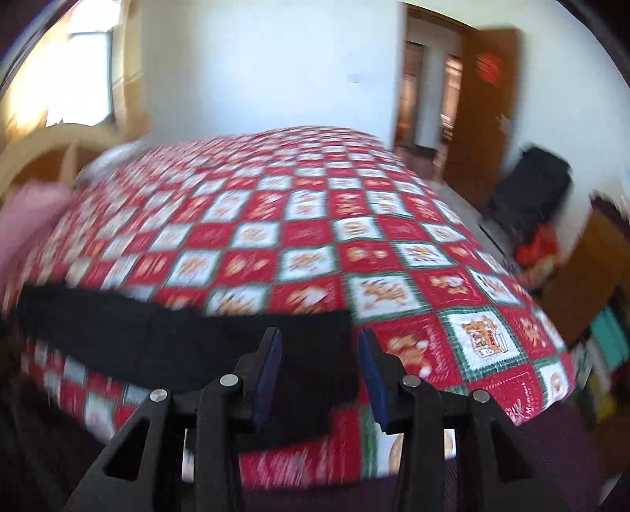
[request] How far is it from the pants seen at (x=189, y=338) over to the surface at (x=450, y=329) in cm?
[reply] 30.6
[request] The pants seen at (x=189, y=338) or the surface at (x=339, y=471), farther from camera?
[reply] pants seen at (x=189, y=338)
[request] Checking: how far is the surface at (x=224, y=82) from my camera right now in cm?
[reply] 169.6
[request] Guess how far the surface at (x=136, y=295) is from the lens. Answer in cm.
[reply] 31.9
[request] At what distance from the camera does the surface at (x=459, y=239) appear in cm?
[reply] 43.6
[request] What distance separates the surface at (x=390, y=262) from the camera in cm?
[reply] 36.2
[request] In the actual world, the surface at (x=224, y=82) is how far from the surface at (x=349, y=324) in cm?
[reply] 256.2
